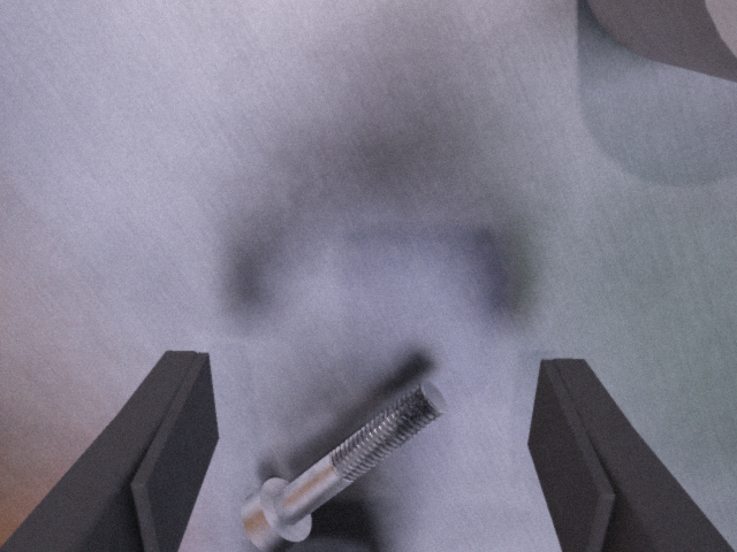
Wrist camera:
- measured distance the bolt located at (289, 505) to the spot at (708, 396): 11.6cm
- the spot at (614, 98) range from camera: 12.8cm
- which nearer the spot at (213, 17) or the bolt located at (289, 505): the spot at (213, 17)
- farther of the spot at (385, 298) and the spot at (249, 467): the spot at (249, 467)
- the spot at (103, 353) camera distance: 15.9cm
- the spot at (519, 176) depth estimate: 13.5cm
